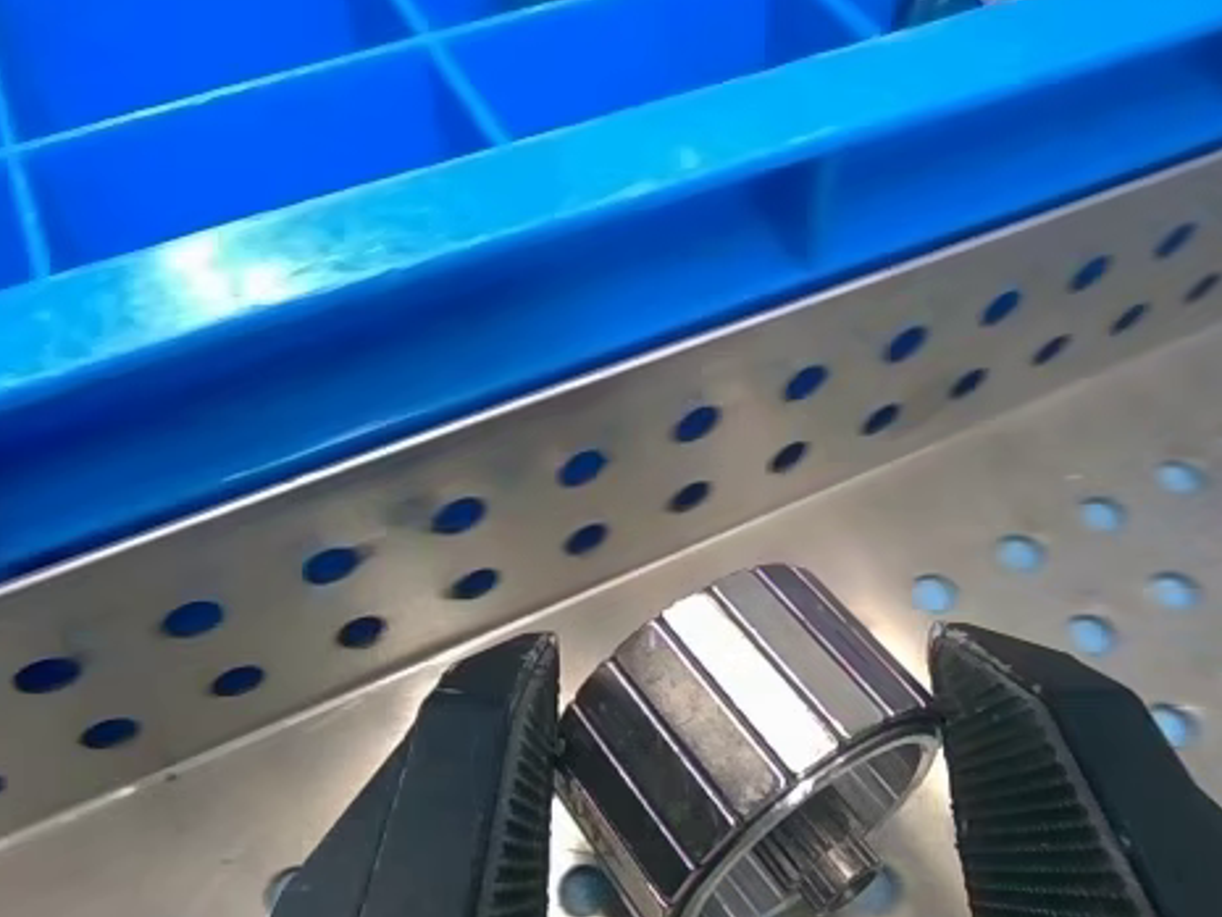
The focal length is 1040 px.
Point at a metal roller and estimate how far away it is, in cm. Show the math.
Location: (747, 737)
Endpoints: (605, 860), (895, 660)
Size in the image = √((895 − 605)² + (860 − 660)²) = 352 px
Real size ≈ 3.2 cm
Distance = focal length × real size / size in the image = 1040 × 3.2 / 352 = 9.5 cm
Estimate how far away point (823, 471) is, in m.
0.154
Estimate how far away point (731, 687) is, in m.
0.092
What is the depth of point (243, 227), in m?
0.098
